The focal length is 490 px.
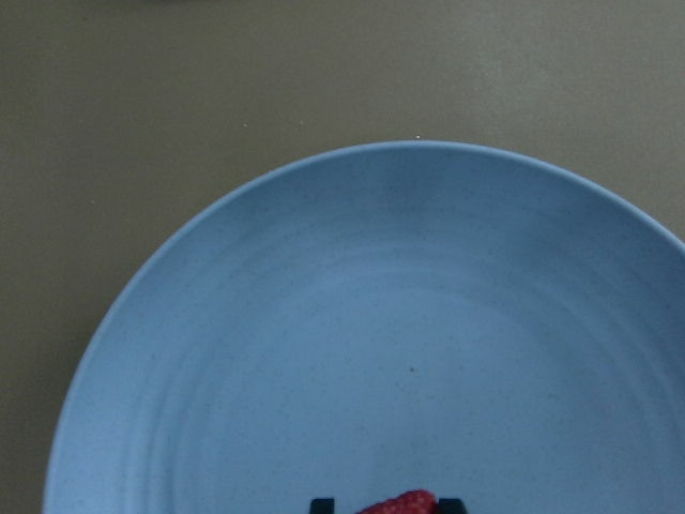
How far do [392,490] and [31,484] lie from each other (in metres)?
0.133

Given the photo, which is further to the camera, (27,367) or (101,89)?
(101,89)

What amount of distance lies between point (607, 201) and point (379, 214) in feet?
0.241

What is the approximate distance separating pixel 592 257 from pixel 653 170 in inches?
1.95

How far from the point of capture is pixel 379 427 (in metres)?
0.171

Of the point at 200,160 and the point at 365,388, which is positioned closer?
the point at 365,388

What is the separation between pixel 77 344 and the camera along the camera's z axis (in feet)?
0.630

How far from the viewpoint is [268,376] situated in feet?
0.577

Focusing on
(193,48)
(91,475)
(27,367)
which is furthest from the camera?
(193,48)

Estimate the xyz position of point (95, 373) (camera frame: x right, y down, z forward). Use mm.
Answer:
(-79, 37, 157)

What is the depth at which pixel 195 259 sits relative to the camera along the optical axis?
0.168 metres

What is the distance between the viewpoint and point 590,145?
0.188 meters

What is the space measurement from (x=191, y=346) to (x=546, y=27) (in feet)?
0.608

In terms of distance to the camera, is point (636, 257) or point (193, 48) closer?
point (636, 257)

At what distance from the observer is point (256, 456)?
0.171 meters

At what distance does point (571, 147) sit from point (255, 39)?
0.450 ft

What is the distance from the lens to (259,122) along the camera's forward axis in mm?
204

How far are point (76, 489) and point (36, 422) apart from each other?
0.053 m

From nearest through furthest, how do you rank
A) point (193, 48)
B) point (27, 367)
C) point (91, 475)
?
point (91, 475), point (27, 367), point (193, 48)

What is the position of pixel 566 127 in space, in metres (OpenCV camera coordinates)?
(0.086, -0.049, 0.190)

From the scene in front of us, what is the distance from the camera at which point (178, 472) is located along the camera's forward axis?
0.166 meters

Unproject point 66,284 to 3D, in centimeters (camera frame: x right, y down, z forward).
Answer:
(-11.1, 1.2, 19.8)

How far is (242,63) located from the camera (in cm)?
21.1
